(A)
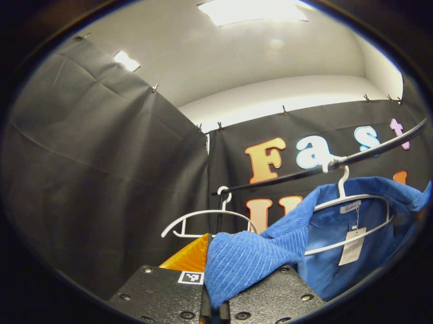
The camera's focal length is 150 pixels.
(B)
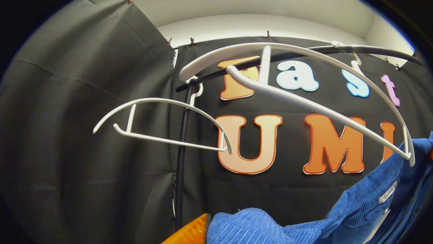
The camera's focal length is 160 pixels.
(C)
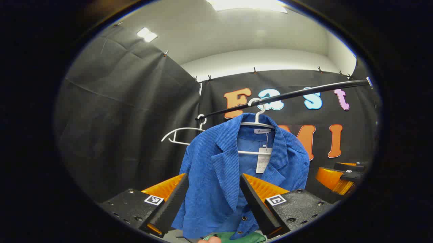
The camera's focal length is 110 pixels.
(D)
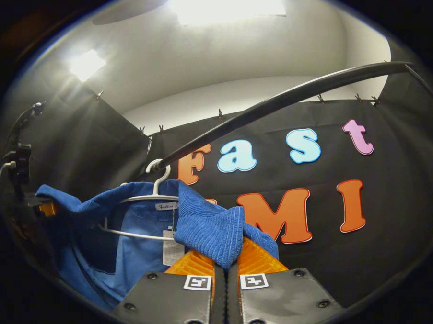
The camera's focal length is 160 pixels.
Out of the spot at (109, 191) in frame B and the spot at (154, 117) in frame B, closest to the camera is the spot at (109, 191) in frame B.
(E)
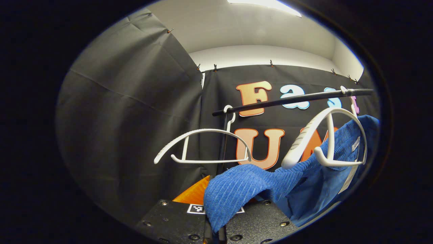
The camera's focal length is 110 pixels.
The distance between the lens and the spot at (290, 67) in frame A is 158.1 cm.
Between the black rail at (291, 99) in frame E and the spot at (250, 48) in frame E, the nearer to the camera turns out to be the black rail at (291, 99) in frame E.
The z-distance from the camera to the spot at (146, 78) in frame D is 186.0 cm.
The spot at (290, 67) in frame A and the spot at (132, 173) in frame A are 258.5 cm apart.
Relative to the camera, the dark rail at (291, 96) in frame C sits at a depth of 23.1 cm.
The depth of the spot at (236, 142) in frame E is 73.9 cm.
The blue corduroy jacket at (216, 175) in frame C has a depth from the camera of 27.0 cm.
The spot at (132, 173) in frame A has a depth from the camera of 55.7 cm.
